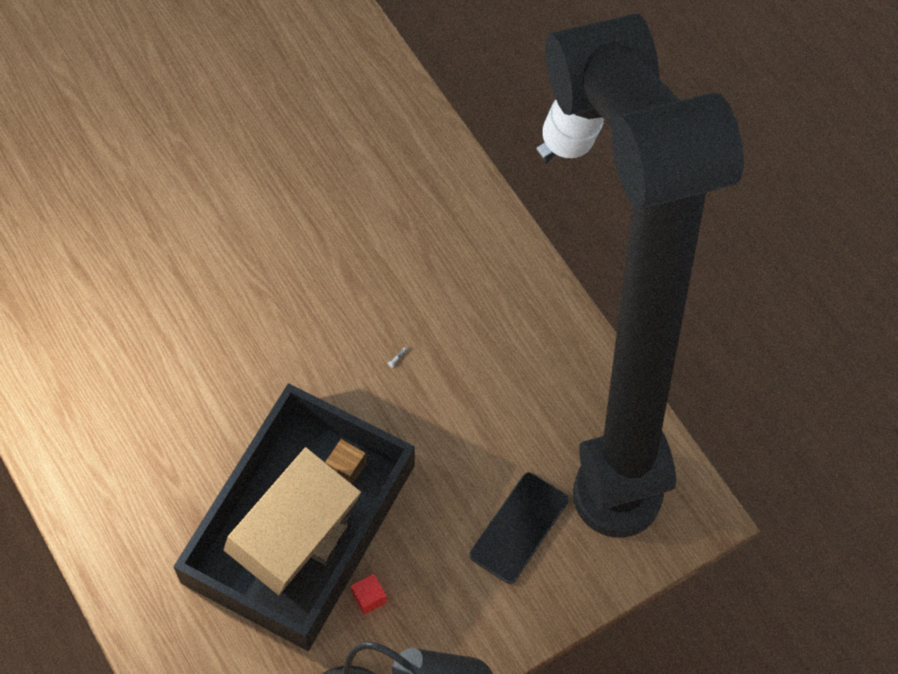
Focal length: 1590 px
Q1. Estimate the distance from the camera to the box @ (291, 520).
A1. 2.06 m

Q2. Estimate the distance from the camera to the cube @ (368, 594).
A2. 2.12 m

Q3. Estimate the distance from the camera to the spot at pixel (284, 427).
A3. 2.25 m

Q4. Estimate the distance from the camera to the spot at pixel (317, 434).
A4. 2.25 m

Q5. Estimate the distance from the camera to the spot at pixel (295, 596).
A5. 2.15 m

